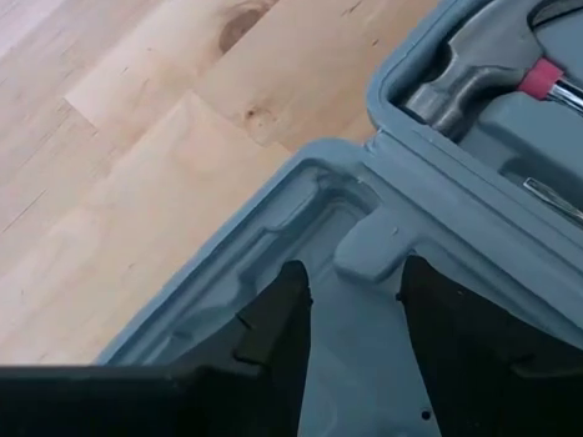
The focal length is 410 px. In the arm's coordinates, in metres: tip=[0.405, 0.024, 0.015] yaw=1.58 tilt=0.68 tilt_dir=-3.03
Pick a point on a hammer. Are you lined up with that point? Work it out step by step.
Hammer: at (498, 64)
Going straight down, the gripper lands at: (357, 288)
Error right in the picture ≈ 0.044 m
Error up in the picture ≈ 0.065 m
Picture right, in the arm's axes = (cos(yaw), sin(yaw)) = (cos(1.58), sin(1.58)) = (-0.009, 1.000)
Picture up, in the arm's axes = (-sin(yaw), cos(yaw)) = (-1.000, -0.009)
Move = error right * picture right + error up * picture up = 0.044 * (-0.009, 1.000) + 0.065 * (-1.000, -0.009) = (-0.065, 0.043) m
Target = tip + move = (0.405, 0.024) + (-0.065, 0.043) = (0.340, 0.067) m
Length of the move = sqrt((-0.065)^2 + 0.043^2) = 0.078 m
Lined up (within 0.02 m)? 0.078 >= 0.02, so no
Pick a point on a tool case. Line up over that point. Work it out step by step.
Tool case: at (418, 194)
Going straight down, the gripper lands at: (357, 288)
Error right in the picture ≈ 0.017 m
Error up in the picture ≈ 0.024 m
Picture right, in the arm's axes = (cos(yaw), sin(yaw)) = (cos(1.58), sin(1.58)) = (-0.009, 1.000)
Picture up, in the arm's axes = (-sin(yaw), cos(yaw)) = (-1.000, -0.009)
Move = error right * picture right + error up * picture up = 0.017 * (-0.009, 1.000) + 0.024 * (-1.000, -0.009) = (-0.024, 0.017) m
Target = tip + move = (0.405, 0.024) + (-0.024, 0.017) = (0.381, 0.041) m
Length of the move = sqrt((-0.024)^2 + 0.017^2) = 0.029 m
Lined up to begin with (within 0.02 m)? 0.029 >= 0.02, so no
